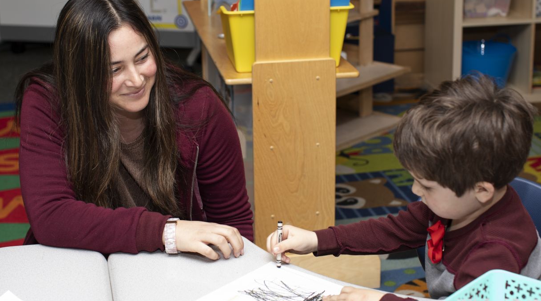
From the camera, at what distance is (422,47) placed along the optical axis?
441 centimetres

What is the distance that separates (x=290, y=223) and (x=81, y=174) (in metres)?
0.80

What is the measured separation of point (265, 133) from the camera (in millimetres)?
1880

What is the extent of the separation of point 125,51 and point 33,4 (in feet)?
13.0

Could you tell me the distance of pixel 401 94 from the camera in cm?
422

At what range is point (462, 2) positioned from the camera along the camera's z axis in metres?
3.69

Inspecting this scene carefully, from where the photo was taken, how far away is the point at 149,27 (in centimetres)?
136

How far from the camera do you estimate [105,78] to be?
1.32 m

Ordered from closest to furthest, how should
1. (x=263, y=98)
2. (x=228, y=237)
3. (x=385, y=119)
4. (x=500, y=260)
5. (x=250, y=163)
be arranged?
1. (x=500, y=260)
2. (x=228, y=237)
3. (x=263, y=98)
4. (x=250, y=163)
5. (x=385, y=119)

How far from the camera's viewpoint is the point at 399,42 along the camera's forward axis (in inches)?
173

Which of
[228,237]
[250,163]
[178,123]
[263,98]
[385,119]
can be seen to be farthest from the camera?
[385,119]

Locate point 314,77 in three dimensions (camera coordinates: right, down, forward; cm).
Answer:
(12, -21, 185)

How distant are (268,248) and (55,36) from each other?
62 centimetres

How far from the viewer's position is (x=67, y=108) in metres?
1.34

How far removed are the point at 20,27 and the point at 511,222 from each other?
4.65 meters

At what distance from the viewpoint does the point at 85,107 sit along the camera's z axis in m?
1.34

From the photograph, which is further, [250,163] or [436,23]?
[436,23]

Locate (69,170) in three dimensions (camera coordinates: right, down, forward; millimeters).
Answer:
(-401, 39, 1323)

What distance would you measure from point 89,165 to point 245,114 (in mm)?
868

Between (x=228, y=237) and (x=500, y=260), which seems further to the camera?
(x=228, y=237)

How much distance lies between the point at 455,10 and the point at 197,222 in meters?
2.93

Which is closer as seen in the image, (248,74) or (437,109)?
(437,109)

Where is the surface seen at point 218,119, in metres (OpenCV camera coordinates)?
(-0.12, -0.07, 1.47)
